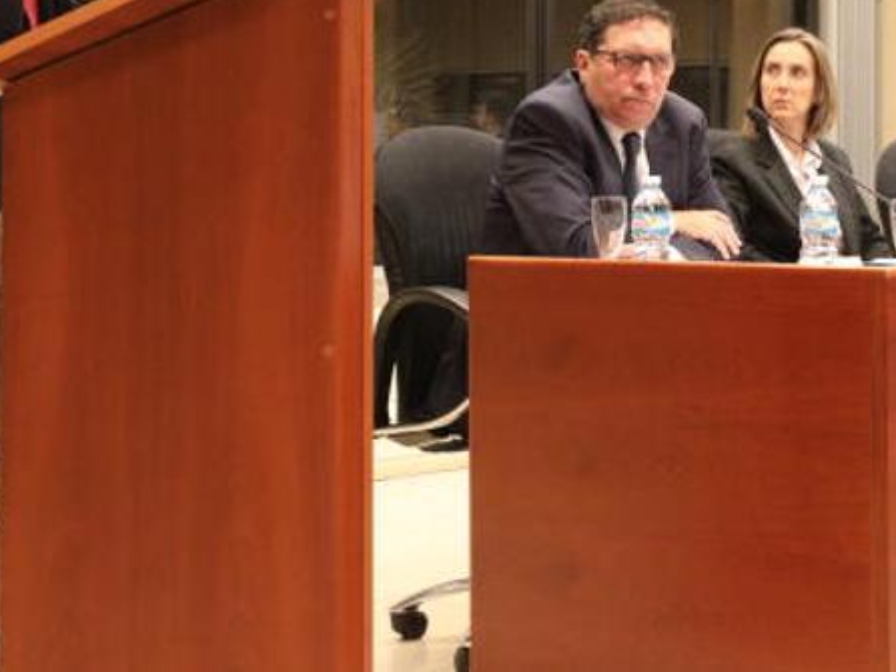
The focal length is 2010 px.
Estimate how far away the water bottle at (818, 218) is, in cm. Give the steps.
Edges: (820, 173), (821, 264)
True size ≈ 13.6 cm
Apparent size = √((821 - 820)² + (264 - 173)²) = 91 px
Distance = focal length × true size / apparent size = 2010 × 13.6 / 91 = 300.4 cm
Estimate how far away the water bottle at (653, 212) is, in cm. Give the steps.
Edges: (651, 174), (650, 259)
True size ≈ 12.6 cm
Apparent size = √((651 - 650)² + (259 - 174)²) = 85 px
Distance = focal length × true size / apparent size = 2010 × 12.6 / 85 = 298.0 cm
